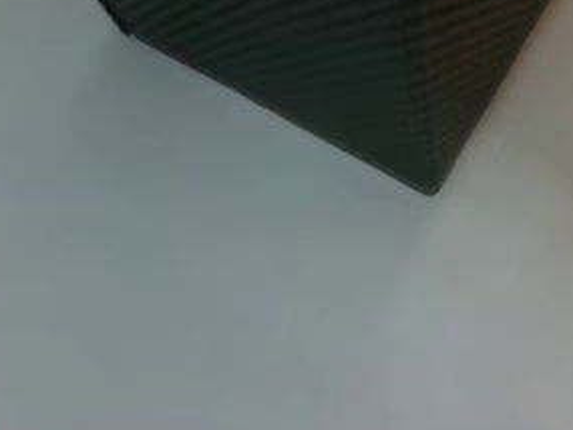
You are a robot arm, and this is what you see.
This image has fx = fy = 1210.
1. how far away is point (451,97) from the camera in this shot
7.3 in
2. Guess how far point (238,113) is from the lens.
9.1 in
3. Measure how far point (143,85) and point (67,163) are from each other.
0.8 in
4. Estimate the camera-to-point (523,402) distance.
8.3 in
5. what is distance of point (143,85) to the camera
9.3 in
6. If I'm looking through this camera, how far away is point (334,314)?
8.6 in
